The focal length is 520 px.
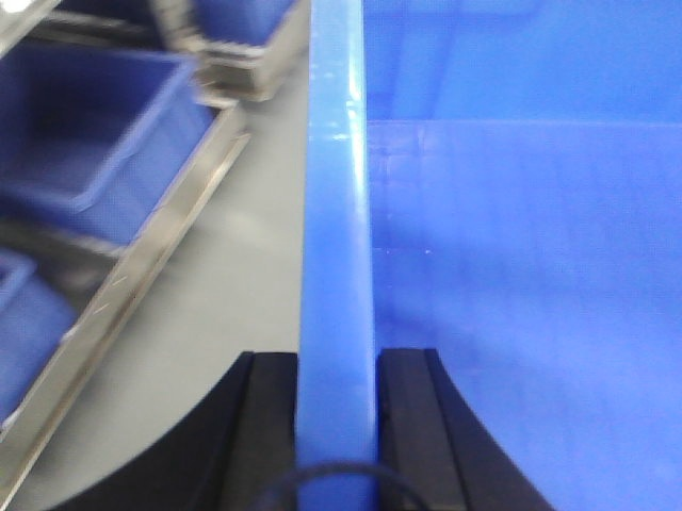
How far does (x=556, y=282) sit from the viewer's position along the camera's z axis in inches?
10.88

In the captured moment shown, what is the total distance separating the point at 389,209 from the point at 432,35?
10.4 centimetres

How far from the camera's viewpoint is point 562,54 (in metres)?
0.291

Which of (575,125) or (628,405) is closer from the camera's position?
(628,405)

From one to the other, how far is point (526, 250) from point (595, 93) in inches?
4.27

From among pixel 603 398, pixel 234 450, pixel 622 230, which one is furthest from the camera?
pixel 622 230

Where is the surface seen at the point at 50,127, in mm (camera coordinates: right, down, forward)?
(-696, -266, 1357)

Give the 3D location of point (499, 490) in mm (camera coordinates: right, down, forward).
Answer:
(23, 34, 70)

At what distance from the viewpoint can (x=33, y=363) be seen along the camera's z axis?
90.8 cm

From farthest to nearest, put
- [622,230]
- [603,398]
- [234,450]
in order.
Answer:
[622,230]
[603,398]
[234,450]

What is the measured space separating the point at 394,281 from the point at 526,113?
0.129m

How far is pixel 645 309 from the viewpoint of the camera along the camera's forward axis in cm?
29.7

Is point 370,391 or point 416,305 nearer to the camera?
point 370,391

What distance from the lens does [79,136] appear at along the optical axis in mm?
1328

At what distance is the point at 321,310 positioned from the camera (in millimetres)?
105

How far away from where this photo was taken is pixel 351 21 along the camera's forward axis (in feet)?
0.475

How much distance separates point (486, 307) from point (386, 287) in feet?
0.190

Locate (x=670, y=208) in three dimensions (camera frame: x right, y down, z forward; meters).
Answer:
(0.216, -0.015, 0.334)

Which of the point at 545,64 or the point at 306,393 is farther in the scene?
the point at 545,64

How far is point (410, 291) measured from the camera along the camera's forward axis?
0.304 m

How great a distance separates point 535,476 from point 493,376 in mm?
51

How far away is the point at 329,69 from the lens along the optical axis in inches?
4.72

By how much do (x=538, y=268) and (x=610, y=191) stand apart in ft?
0.271
